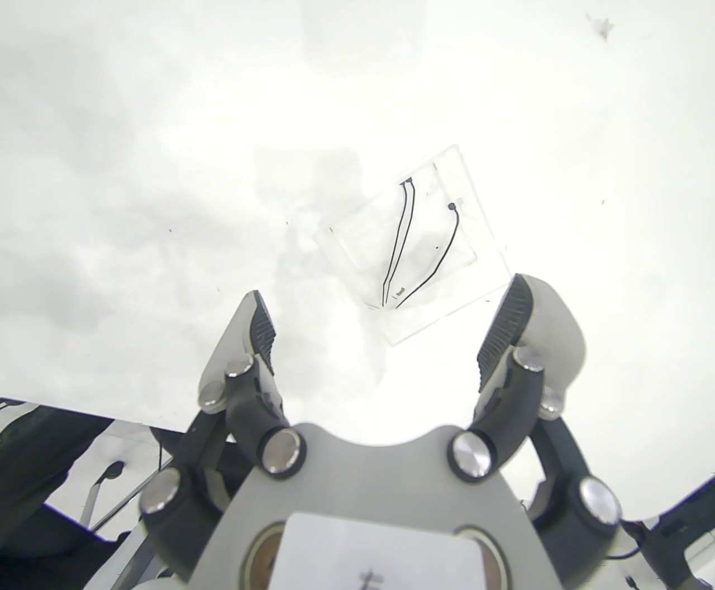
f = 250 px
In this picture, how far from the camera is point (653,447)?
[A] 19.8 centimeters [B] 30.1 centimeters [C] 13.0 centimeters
B
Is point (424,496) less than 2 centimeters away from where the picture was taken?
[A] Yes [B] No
B
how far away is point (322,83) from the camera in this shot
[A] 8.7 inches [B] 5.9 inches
B
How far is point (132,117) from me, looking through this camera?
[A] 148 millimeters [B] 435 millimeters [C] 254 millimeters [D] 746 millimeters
A
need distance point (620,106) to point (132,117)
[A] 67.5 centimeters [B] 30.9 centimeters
B
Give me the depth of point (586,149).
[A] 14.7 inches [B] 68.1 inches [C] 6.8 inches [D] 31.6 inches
C
